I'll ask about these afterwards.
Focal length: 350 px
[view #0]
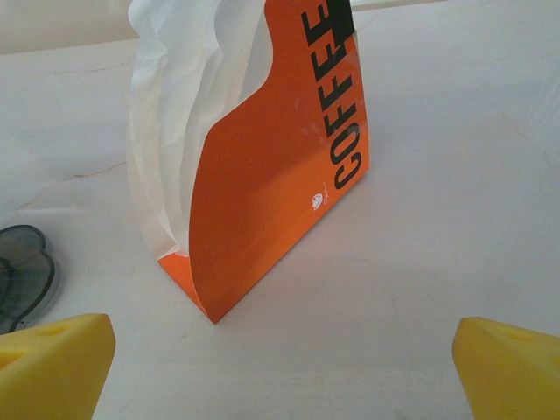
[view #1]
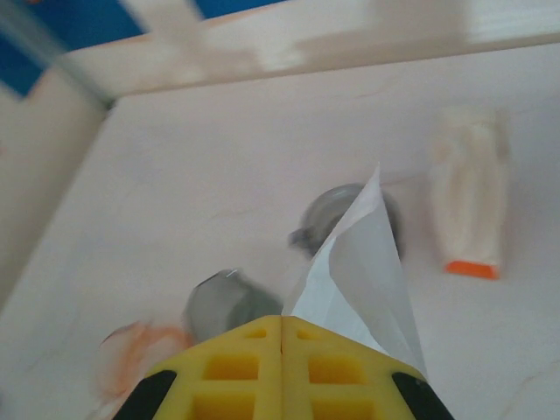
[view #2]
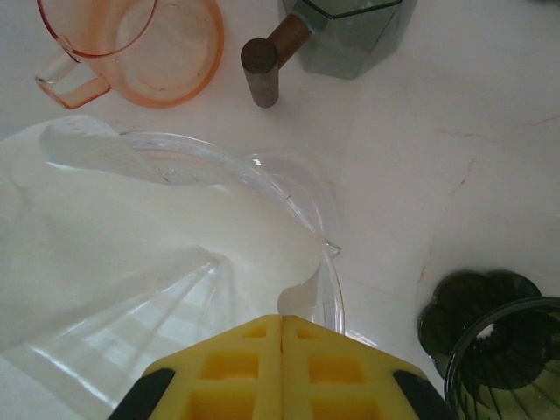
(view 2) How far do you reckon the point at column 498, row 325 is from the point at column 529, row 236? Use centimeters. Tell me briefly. Roughly 7.1 cm in a straight line.
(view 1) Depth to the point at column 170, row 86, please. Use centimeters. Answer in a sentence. It's 77.2 cm away.
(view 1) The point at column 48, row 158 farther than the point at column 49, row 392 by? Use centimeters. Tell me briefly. About 25.2 cm.
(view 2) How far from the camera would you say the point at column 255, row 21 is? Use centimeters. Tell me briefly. 26.4 cm.
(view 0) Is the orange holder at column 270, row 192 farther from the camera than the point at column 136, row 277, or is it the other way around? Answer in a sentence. It's the point at column 136, row 277.
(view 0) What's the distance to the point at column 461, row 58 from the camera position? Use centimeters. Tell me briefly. Somewhere near 29.3 cm.
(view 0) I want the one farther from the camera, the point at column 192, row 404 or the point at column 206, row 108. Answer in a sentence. The point at column 192, row 404 is further away.
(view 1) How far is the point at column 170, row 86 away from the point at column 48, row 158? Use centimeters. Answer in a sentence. I get 31.9 cm.
